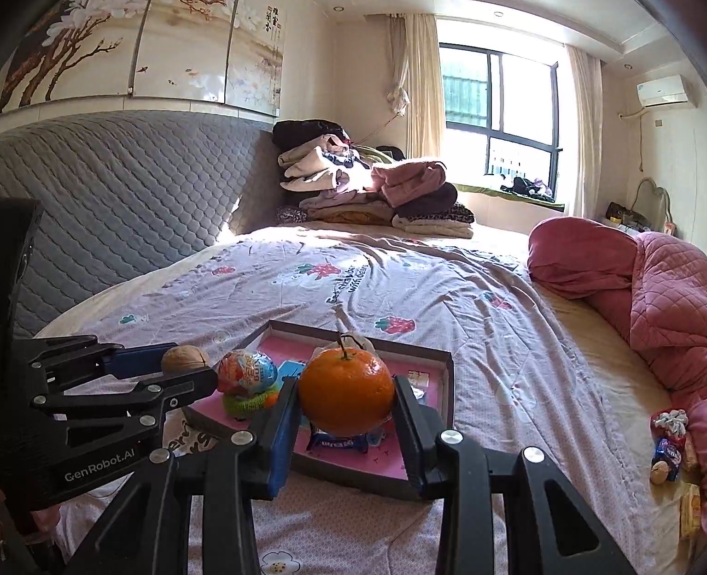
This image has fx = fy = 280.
Checking: how far is point (574, 346) from my camera right now? Reply in plain English.
Approximately 17.0 inches.
How far from the camera would you say point (153, 180) is? Reply in plain English.
28.5 inches from the camera.
What depth would a depth sensor at the camera report for point (230, 305)? Reply in plain English.
The depth is 21.9 inches.
Point (552, 119) is how far from the camera? Reply in plain English.
Depth: 93.0 inches.
For this photo, is point (344, 85) or point (274, 330) closer to the camera? Reply in plain English.
Point (274, 330) is the nearer one.
dist point (574, 346) to point (289, 406)? Reply in plain English.
They're about 22.9 inches apart.
